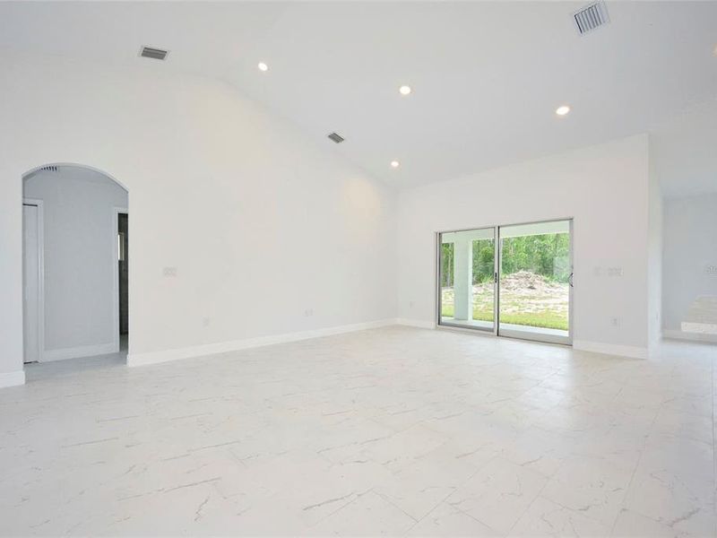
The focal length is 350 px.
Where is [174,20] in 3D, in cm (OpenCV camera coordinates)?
(-200, -269, 376)

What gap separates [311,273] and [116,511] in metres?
4.88

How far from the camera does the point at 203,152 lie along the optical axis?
5055 millimetres

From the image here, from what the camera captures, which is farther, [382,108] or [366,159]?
[366,159]

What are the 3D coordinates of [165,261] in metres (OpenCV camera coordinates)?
(-2.63, -0.10, 4.72)

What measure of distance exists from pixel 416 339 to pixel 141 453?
4.76m

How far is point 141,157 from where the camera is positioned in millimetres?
4530

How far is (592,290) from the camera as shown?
552 centimetres

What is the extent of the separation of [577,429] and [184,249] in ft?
16.0

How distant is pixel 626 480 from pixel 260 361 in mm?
3889

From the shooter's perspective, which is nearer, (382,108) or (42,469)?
(42,469)

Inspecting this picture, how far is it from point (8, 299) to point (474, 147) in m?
6.58

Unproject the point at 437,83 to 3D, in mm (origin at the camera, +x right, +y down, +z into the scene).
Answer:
(1019, -2398, 4634)

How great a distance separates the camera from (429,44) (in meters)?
4.02

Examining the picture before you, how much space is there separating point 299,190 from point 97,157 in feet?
9.78

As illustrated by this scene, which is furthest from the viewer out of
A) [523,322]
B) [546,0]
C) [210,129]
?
[523,322]

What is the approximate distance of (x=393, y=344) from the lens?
19.4 feet

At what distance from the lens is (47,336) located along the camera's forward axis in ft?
15.7

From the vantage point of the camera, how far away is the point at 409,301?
805 cm

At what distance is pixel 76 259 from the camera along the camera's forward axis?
5.03 m

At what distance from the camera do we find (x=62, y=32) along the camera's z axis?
3634mm

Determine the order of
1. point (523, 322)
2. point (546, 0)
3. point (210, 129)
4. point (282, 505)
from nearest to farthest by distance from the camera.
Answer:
point (282, 505)
point (546, 0)
point (210, 129)
point (523, 322)
